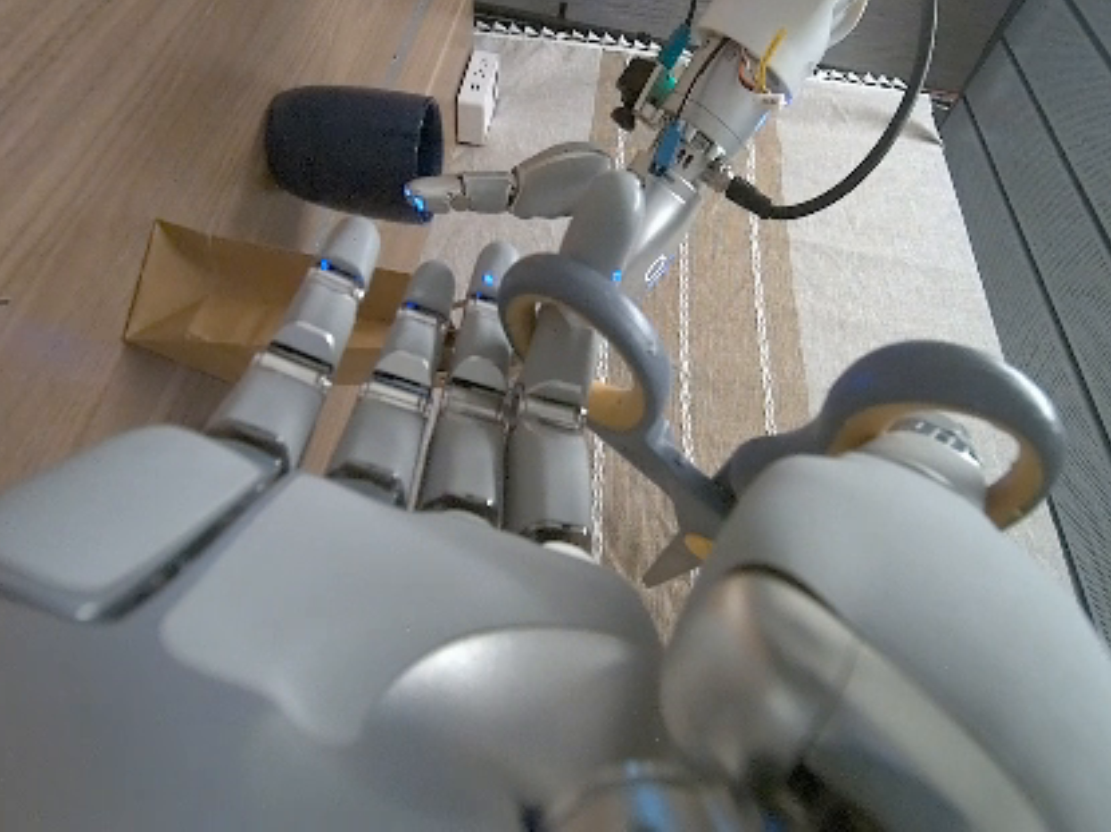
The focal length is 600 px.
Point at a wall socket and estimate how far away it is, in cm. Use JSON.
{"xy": [485, 86], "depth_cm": 97.0}
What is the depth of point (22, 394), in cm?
24.3
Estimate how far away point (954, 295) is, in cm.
87.3
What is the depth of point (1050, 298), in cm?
164.6
